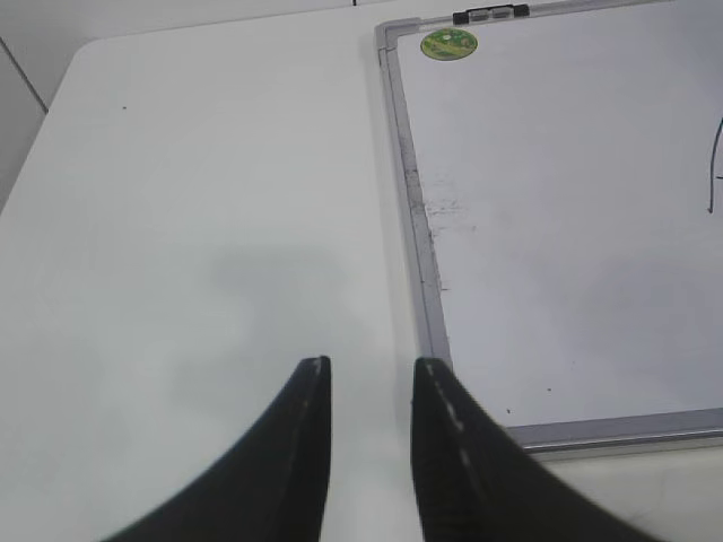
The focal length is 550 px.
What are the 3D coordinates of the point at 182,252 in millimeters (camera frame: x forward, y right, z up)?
(421, -135, 0)

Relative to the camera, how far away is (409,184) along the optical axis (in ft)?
1.425

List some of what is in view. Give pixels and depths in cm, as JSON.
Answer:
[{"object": "white table", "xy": [193, 226], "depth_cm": 43.7}, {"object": "board", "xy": [565, 226], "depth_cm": 39.2}]

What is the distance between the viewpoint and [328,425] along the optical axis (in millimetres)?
109

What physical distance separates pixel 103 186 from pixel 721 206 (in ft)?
1.568

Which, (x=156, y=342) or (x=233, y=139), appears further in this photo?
(x=233, y=139)

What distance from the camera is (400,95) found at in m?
0.506

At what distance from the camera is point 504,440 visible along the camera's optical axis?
85 mm

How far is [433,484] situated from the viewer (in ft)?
0.309

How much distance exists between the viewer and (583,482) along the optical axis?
294mm

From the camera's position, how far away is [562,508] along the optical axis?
6.7 cm

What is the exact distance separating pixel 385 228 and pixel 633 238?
0.170 metres

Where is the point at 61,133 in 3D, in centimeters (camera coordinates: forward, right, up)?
(53.1, -28.4, 11.2)

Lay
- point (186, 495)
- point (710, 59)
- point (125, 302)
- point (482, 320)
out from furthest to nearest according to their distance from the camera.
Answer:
1. point (710, 59)
2. point (125, 302)
3. point (482, 320)
4. point (186, 495)

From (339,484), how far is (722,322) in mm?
245

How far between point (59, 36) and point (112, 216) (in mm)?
319

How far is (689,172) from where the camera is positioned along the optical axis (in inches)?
16.23

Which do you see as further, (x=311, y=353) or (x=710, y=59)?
(x=710, y=59)
